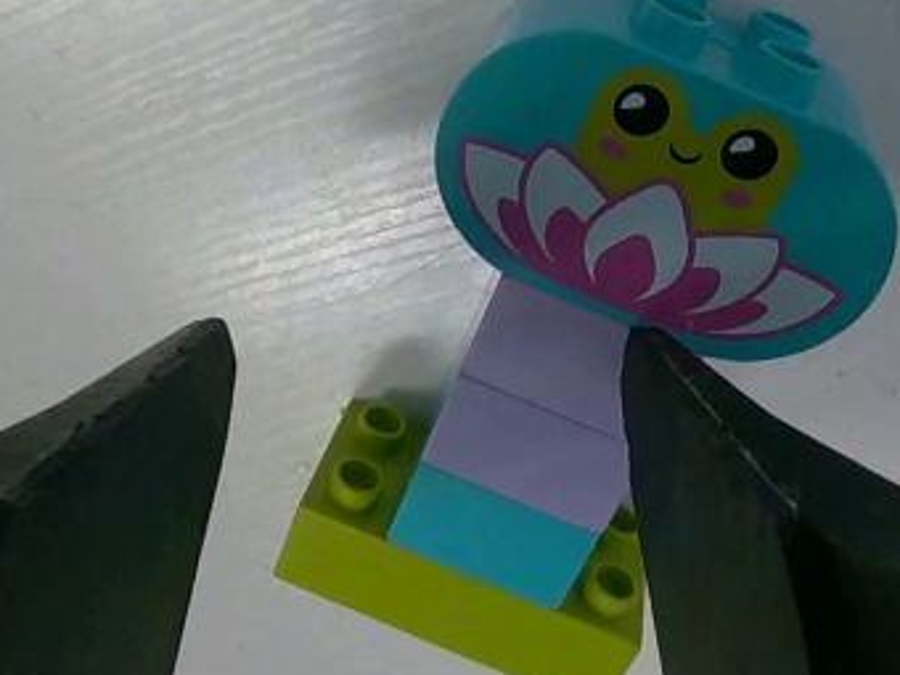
the lime-green lego at x=578, y=649 depth: 18 centimetres
left or right the lime-green lego at x=578, y=649: right
